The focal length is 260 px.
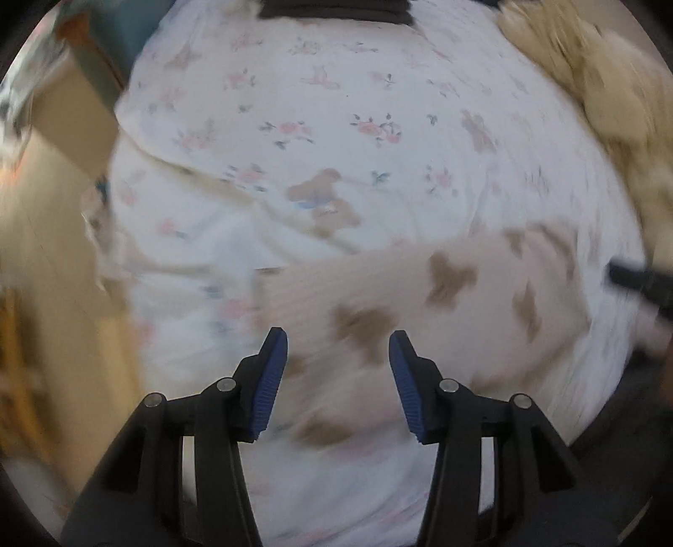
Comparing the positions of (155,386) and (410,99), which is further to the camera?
(410,99)

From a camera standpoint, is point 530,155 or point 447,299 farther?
point 530,155

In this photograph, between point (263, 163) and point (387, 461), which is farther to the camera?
point (263, 163)

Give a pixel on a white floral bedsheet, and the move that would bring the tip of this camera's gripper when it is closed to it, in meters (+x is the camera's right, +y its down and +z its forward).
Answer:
(319,105), offset (-0.020, -0.214, 0.110)

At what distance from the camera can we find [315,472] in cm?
16.4

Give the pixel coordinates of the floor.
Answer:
(50, 274)

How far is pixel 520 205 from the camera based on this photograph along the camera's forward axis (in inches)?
9.68

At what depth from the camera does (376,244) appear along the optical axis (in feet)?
0.693

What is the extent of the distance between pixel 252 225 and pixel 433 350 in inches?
7.01

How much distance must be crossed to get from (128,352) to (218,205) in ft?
0.507

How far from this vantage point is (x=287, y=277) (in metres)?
0.194

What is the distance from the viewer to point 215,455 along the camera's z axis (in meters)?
0.048

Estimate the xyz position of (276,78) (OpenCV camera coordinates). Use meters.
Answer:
(-0.074, -0.230, 0.244)

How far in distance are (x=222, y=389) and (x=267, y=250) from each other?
0.133m

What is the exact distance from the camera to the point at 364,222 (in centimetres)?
21.4

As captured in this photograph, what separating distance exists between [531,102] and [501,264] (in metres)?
0.376

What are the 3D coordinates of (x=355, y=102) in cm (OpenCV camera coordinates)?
(1.9, -18.8, 24.8)

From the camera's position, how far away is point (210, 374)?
167 millimetres

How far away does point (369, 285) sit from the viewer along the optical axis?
0.201 m
